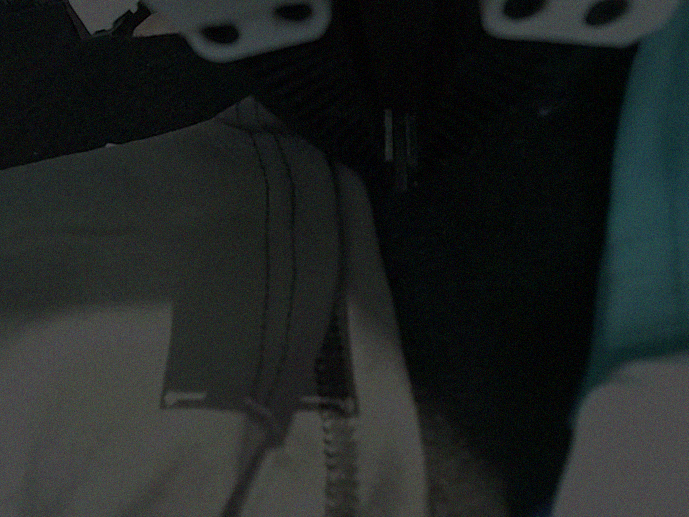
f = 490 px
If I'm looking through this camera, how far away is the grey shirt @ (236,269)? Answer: 12.1 centimetres.
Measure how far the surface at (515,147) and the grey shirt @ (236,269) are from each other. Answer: 7.9 centimetres.
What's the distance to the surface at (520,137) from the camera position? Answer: 13.1 centimetres.
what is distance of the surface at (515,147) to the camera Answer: 12.9 centimetres.
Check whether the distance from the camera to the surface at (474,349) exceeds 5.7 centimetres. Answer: Yep.
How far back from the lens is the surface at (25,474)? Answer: 10.7 centimetres.
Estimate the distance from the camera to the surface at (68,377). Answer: 11.5 centimetres.
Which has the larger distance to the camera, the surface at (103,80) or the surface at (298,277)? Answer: The surface at (103,80).
